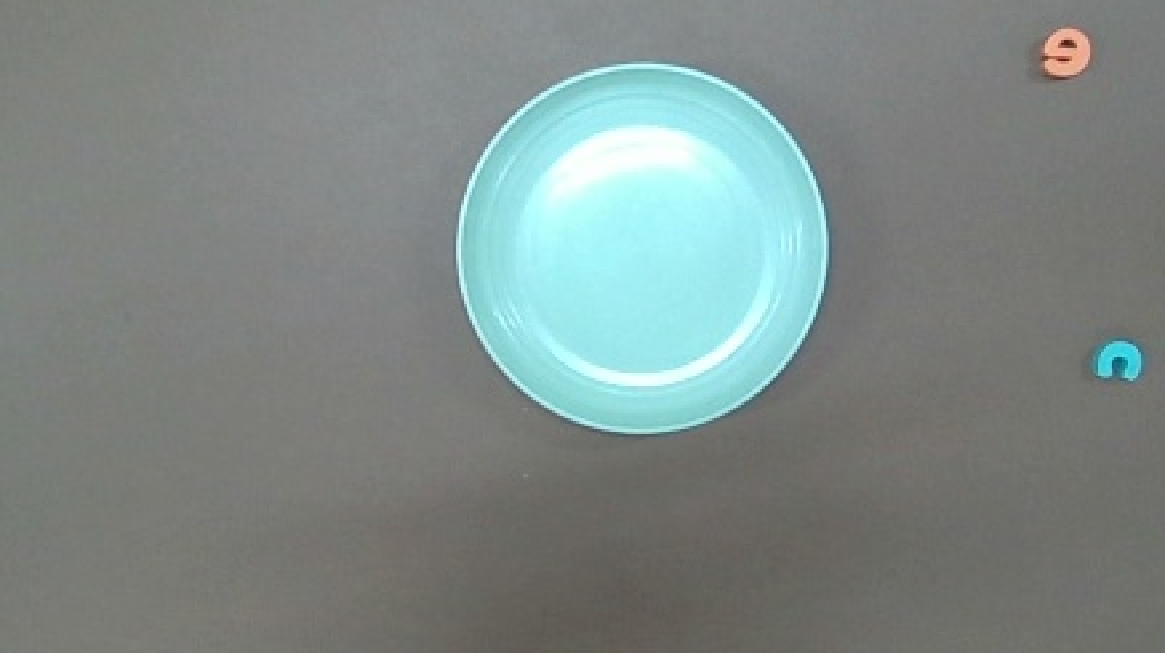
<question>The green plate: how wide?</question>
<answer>Roughly 20 cm</answer>
